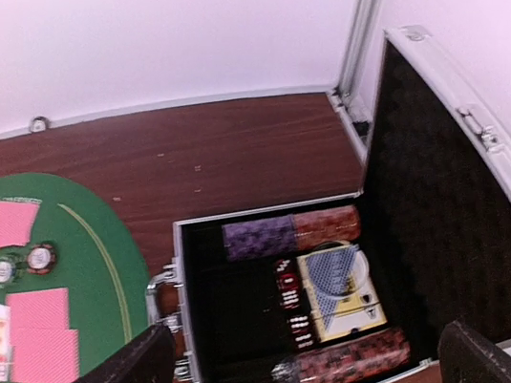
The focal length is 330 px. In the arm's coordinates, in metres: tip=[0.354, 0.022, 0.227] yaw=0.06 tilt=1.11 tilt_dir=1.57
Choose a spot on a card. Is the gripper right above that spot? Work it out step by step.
Card: pixel (46, 353)
Where the gripper would land: (281, 382)
Offset right in the picture ≈ -0.248 m
Offset up in the picture ≈ -0.014 m, ignoring height (the point only appears above the landing spot because of the viewpoint)
Picture right, in the arm's axes = (cos(yaw), sin(yaw)) = (cos(0.06), sin(0.06)) = (0.998, 0.060)
Picture up, in the arm's axes = (-sin(yaw), cos(yaw)) = (-0.060, 0.998)
Move = offset right * picture right + offset up * picture up = -0.248 * (0.998, 0.060) + (-0.014) * (-0.060, 0.998) = (-0.247, -0.029) m
New position = tip + move = (0.354, 0.022) + (-0.247, -0.029) = (0.107, -0.007) m
Length of the move = sqrt((-0.247)^2 + (-0.029)^2) = 0.249 m
Lined up (within 0.02 m)? 0.249 >= 0.02, so no
